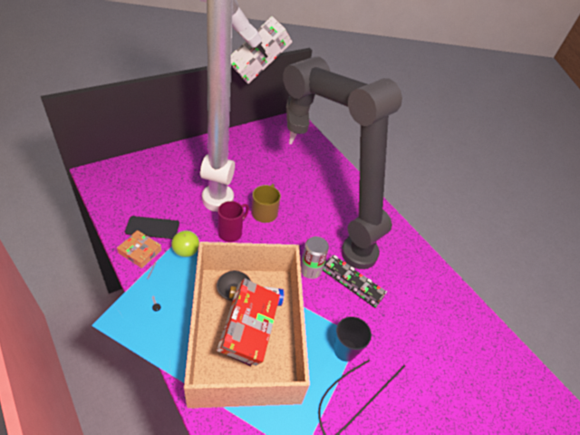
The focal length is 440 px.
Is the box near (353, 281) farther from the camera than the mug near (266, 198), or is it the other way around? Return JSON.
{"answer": "mug"}
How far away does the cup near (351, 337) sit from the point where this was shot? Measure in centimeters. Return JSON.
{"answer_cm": 114.3}
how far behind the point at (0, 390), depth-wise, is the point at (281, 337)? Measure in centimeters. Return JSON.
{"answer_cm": 26.4}
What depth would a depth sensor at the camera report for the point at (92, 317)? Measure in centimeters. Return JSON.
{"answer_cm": 191.3}
